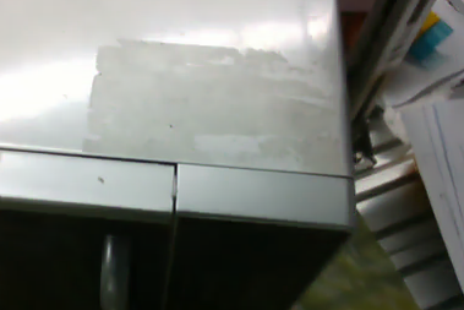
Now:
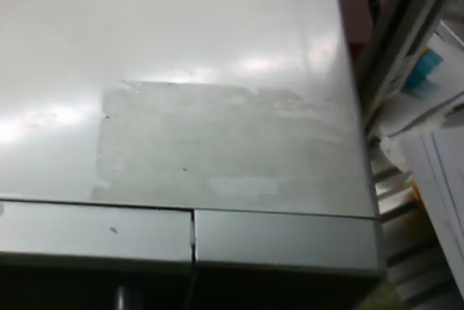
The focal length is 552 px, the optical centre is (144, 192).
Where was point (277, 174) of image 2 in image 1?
[259, 133]
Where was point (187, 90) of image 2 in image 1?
[179, 50]
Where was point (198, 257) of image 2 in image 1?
[178, 208]
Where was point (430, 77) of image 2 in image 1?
[439, 49]
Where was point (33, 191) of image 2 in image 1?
[27, 142]
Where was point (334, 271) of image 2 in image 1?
[307, 225]
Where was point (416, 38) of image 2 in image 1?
[418, 7]
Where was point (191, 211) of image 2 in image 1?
[174, 165]
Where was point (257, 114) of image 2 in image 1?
[245, 75]
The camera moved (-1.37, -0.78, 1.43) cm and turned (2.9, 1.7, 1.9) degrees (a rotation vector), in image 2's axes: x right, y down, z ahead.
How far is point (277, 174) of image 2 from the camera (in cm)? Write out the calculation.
Same point in image 1: (259, 133)
Lens distortion: small
Without the rotation = (259, 133) rotated by (-2.9, -1.7, -1.9) degrees = (240, 158)
Shift in x = 240 - 277 = -37 px
Pixels from centre = 240 - 144 = 96 px
Depth = (focal length * move right - pixels from centre * move ahead) / shift = (552 * (-1.37) - 96 * 1.43) / (-37) = (-756.24 - 137.28) / (-37) = -893.52 / (-37) = 24.1 cm
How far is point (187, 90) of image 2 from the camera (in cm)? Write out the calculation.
Same point in image 1: (179, 50)
Lens distortion: small
Without the rotation = (179, 50) rotated by (-2.9, -1.7, -1.9) degrees = (158, 79)
Shift in x = 158 - 187 = -29 px
Pixels from centre = 158 - 144 = 14 px
Depth = (focal length * move right - pixels from centre * move ahead) / shift = (552 * (-1.37) - 14 * 1.43) / (-29) = (-756.24 - 20.02) / (-29) = -776.26 / (-29) = 26.8 cm
